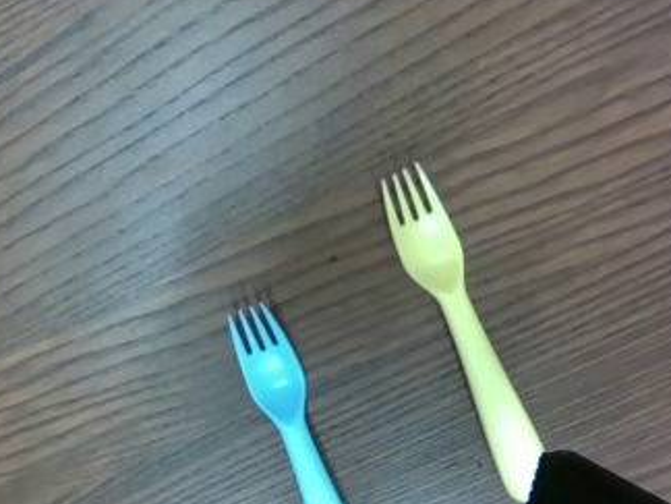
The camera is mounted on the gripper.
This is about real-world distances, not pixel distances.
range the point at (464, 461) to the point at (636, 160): 14.9cm
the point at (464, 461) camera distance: 32.2cm
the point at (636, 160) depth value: 31.1cm
